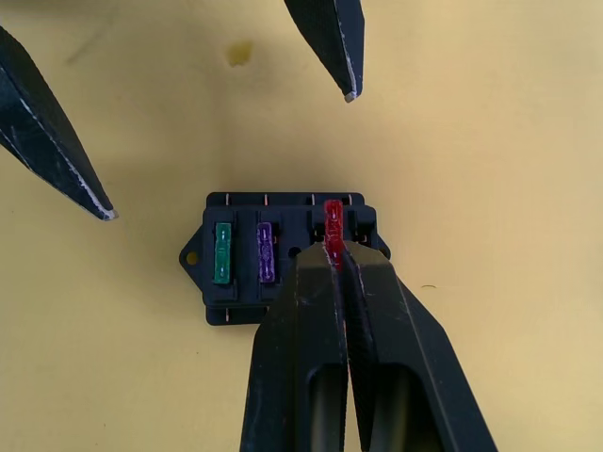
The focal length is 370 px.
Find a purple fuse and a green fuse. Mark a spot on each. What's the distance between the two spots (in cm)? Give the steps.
Purple fuse: at (265, 228), depth ≈ 12.9 cm
Green fuse: at (222, 228), depth ≈ 12.8 cm
Offset across the image ≈ 1.5 cm
Depth offset = 12.9 − 12.8 = 0.1 cm
Distance = √(offset across the image² + depth offset²) = √(1.5² + 0.1²) = 1.5 cm
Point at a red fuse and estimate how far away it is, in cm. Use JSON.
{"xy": [334, 207], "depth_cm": 10.6}
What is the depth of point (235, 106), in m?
0.157
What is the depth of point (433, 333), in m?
0.065
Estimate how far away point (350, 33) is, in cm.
10.4
